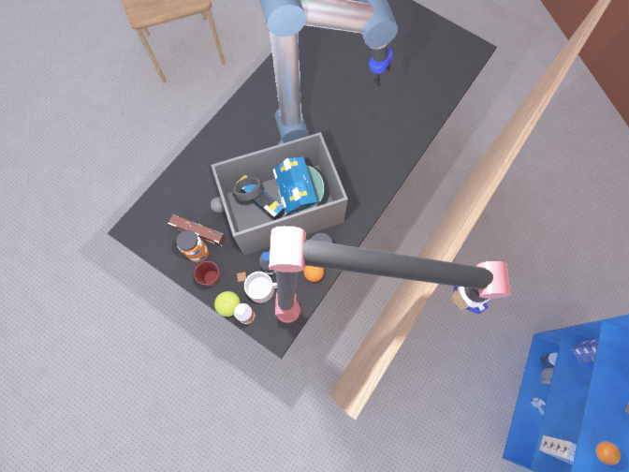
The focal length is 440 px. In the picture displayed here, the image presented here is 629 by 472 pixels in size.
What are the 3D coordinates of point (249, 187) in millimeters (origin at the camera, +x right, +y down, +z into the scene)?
(-222, -165, 1515)

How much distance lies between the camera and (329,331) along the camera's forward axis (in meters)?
2.295

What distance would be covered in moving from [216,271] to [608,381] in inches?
60.92

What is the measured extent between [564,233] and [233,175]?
1963 mm

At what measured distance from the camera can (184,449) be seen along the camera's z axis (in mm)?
2126

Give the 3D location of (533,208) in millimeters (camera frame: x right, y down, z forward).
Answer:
(1280, -162, 2511)

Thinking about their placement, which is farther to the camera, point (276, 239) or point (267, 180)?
point (267, 180)

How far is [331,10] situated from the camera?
3.523ft

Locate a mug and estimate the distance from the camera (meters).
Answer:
(259, 287), 1.541 meters

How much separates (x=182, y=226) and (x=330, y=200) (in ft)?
1.774

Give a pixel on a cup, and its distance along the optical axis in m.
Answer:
[207,273], 1.556 m

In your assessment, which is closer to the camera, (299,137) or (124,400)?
(299,137)

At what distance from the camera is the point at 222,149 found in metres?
1.713

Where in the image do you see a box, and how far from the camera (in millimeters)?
(265, 201), 1490 millimeters

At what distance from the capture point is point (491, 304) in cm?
233.6

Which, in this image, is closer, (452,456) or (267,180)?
(267,180)

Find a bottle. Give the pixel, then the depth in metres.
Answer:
(244, 313), 1.395 metres

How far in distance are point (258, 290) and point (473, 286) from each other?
32.50 inches

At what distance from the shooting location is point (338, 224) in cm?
161.7

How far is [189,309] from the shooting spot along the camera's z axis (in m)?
2.334

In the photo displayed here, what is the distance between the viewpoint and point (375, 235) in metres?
2.460
